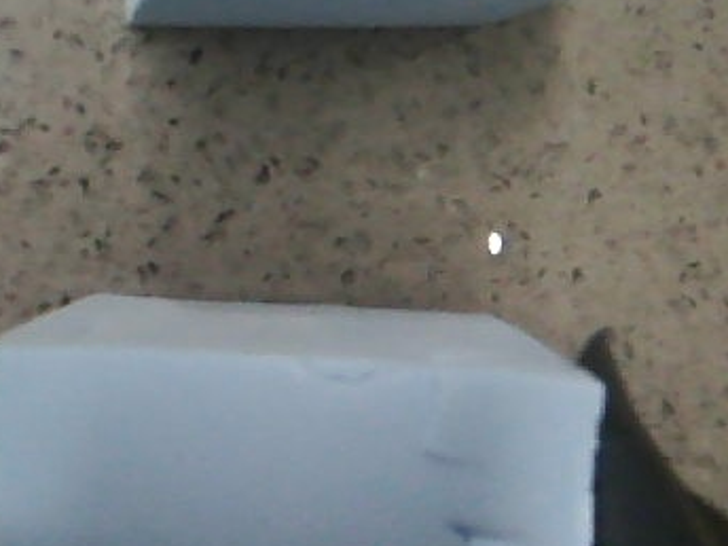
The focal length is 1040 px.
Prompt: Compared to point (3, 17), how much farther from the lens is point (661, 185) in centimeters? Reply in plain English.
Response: The depth gap between point (3, 17) and the farther point (661, 185) is 3.7 centimetres.

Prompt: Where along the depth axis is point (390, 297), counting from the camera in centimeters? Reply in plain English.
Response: Looking through the camera, point (390, 297) is about 17.1 centimetres away.

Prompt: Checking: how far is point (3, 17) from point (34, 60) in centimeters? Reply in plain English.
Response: The straight-line distance between point (3, 17) and point (34, 60) is 0.8 centimetres.

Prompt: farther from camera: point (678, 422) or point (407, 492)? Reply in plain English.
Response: For point (678, 422) versus point (407, 492), the deeper object is point (678, 422).

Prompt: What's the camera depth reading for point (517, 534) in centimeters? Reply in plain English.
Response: In camera coordinates, point (517, 534) has a depth of 9.0 centimetres.

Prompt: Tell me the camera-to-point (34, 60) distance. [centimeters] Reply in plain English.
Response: From where the picture was taken, point (34, 60) is about 15.1 centimetres away.

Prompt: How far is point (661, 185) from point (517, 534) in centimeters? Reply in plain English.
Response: The vector from point (661, 185) to point (517, 534) has a length of 11.0 centimetres.

